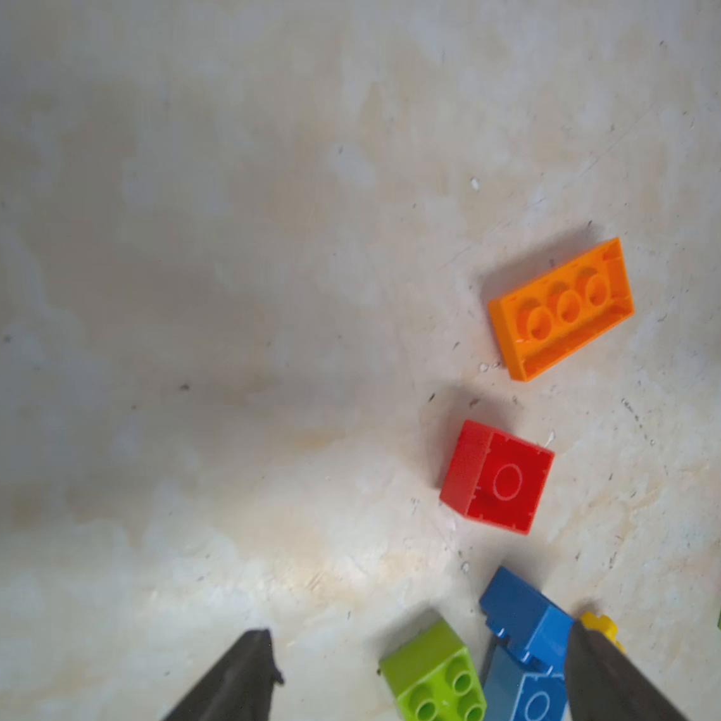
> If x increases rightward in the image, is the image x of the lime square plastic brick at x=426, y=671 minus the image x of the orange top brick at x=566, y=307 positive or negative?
negative
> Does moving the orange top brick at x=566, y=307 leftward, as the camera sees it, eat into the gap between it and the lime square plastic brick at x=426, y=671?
yes
